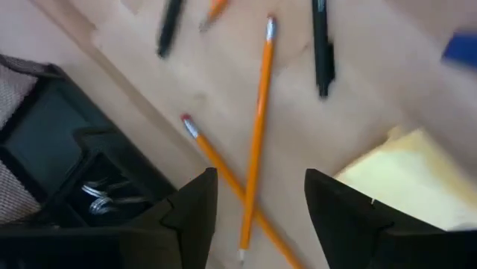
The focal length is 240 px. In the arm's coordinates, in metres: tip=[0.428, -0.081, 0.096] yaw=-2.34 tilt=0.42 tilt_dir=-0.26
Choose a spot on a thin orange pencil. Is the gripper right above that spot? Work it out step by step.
Thin orange pencil: at (256, 152)
Spot straight below the gripper: (277, 161)
Offset right in the picture ~ -0.018 m
Offset up in the picture ~ 0.007 m
Picture right, in the arm's axes = (cos(yaw), sin(yaw)) = (cos(-2.34), sin(-2.34)) = (-0.696, -0.718)
Picture up, in the arm's axes = (-sin(yaw), cos(yaw)) = (0.718, -0.696)
Move = offset right * picture right + offset up * picture up = -0.018 * (-0.696, -0.718) + 0.007 * (0.718, -0.696) = (0.018, 0.008) m
Goal = tip + move = (0.428, -0.081) + (0.018, 0.008) = (0.446, -0.073) m
Distance to move = sqrt(0.018**2 + 0.008**2) = 0.01970 m
Lined up (within 0.02 m)? 0.01970 < 0.02, so yes
